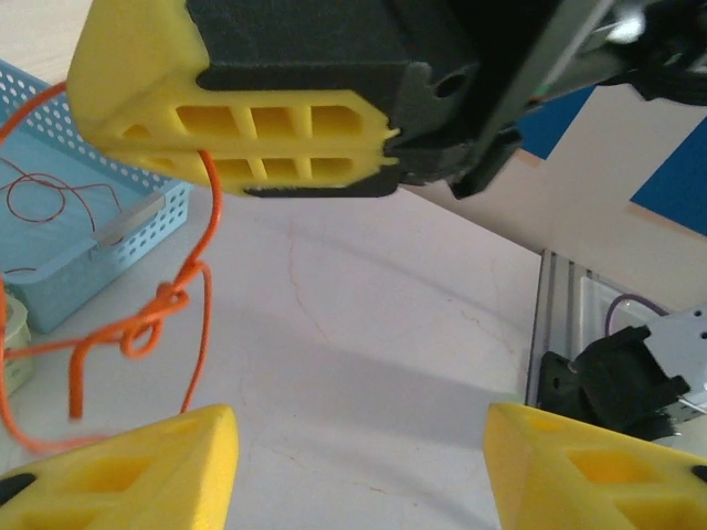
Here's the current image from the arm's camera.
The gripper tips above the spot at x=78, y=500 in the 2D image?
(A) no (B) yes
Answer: (B)
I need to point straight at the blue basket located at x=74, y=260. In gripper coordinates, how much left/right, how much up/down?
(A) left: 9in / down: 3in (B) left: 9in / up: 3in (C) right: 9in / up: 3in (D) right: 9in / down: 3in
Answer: (A)
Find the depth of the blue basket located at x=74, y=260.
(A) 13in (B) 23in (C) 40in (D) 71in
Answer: (A)
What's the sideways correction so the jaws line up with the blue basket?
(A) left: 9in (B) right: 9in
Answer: (A)
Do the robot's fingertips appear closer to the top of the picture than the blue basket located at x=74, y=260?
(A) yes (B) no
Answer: (B)
